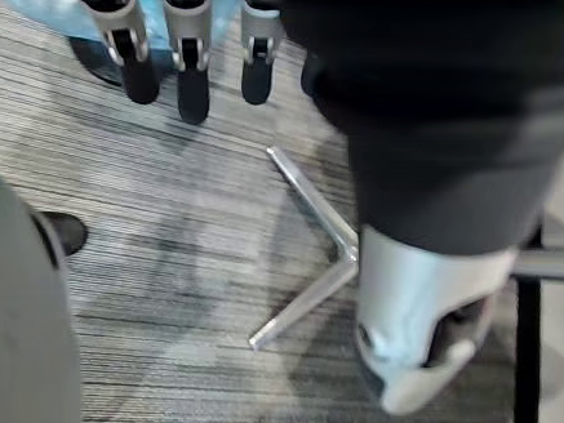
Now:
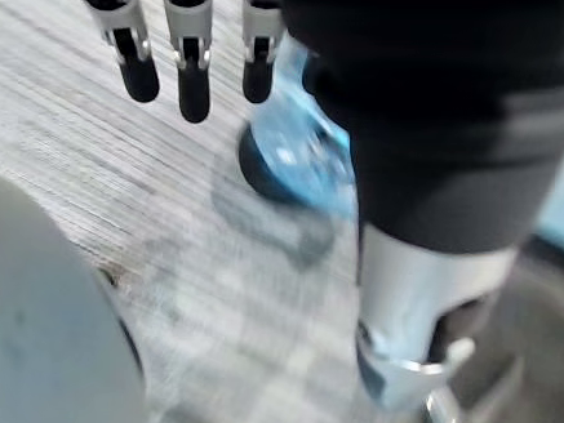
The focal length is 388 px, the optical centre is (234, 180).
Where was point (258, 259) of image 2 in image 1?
[109, 144]
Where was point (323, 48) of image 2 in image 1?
on the gripper
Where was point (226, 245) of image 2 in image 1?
[67, 139]
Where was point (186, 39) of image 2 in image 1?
on the gripper
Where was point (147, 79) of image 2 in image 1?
on the gripper
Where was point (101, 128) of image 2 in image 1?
out of view
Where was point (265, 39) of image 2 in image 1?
on the gripper
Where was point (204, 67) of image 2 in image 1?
on the gripper
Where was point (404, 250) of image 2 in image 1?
on the gripper
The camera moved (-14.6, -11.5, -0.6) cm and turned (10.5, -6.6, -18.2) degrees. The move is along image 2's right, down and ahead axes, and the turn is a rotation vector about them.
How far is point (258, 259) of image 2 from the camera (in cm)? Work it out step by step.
Same point in image 1: (109, 144)
Lens distortion: small
Corrected for the turn = (109, 144) rotated by (-10.5, 6.6, 18.2) degrees = (163, 185)
Shift in x = 163 - 258 = -95 px
Pixels from centre = 163 - 234 = -71 px
Depth = (focal length * move right - pixels from centre * move ahead) / shift = (388 * (-14.6) - (-71) * (-0.6)) / (-95) = (-5664.8 - 42.6) / (-95) = -5707.4 / (-95) = 60.1 cm
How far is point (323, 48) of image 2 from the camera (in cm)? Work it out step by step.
Same point in image 1: it moves with the camera, so can't triangulate
Depth ≈ 5.9 cm
